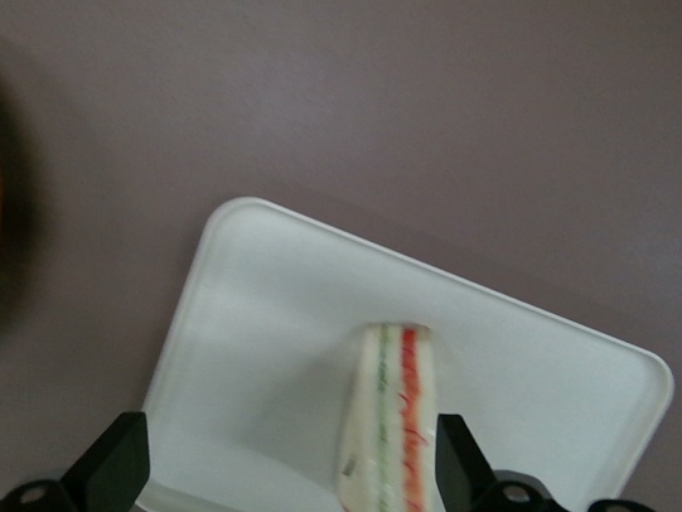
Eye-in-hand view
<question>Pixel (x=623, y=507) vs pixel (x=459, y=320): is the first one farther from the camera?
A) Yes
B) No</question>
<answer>B</answer>
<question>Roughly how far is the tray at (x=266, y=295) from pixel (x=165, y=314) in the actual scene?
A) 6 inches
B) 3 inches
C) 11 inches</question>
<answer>B</answer>
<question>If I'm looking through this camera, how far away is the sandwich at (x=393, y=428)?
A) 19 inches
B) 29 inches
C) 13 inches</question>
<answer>C</answer>
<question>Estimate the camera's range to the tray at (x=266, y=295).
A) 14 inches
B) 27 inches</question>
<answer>A</answer>
